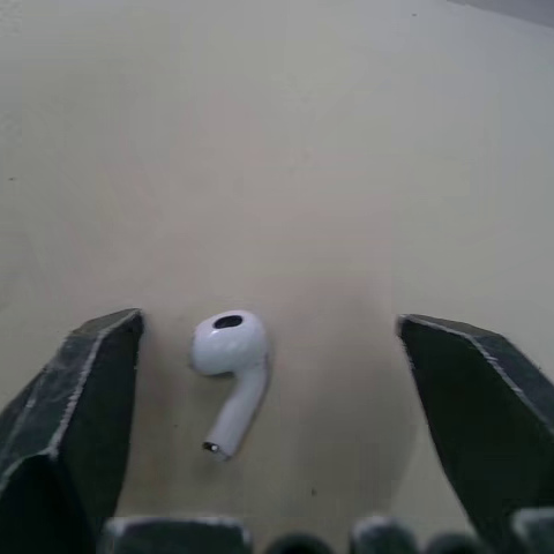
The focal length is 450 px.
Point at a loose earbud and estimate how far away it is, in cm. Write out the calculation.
Position in the image: (238, 344)
Opposite edges: (231, 311), (231, 456)
Apparent span = 456 − 311 = 145 px
Physical span ≈ 3.5 cm
Depth = focal length × physical span ÷ apparent span = 450 × 3.5 ÷ 145 = 10.9 cm
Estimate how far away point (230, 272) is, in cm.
12.9
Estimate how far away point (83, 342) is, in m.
0.07
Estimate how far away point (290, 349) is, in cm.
12.0
